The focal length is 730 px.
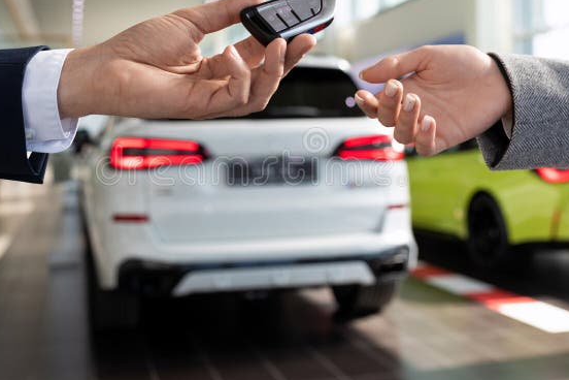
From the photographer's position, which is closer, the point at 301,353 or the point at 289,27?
the point at 289,27

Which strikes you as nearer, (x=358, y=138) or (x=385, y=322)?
(x=358, y=138)

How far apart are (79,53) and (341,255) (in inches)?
75.8

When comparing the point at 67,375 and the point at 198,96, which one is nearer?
the point at 198,96

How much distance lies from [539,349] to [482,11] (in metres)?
1.14

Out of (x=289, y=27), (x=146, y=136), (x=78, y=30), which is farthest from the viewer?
(x=146, y=136)

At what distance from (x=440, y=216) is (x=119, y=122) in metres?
3.07

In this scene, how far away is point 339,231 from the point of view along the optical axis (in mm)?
2702

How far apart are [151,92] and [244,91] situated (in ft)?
0.38

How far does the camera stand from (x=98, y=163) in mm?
2909

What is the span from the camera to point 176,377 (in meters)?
2.85

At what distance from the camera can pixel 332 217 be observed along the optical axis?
2.66m

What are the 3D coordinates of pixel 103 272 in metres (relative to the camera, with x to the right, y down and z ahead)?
(-0.68, 0.31, 2.74)

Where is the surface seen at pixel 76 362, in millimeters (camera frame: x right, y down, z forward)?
(-869, 722, 3050)

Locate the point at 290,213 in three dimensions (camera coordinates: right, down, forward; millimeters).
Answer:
(20, 82, 2604)

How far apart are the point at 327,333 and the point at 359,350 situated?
0.30 meters

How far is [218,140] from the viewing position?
2573mm

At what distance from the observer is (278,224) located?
8.58ft

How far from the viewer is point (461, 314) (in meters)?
3.65

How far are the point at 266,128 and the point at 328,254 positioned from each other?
515mm

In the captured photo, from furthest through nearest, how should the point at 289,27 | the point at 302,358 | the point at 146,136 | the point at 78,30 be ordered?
the point at 302,358
the point at 146,136
the point at 78,30
the point at 289,27

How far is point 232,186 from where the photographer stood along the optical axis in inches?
101

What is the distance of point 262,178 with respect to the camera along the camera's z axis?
2.60 metres
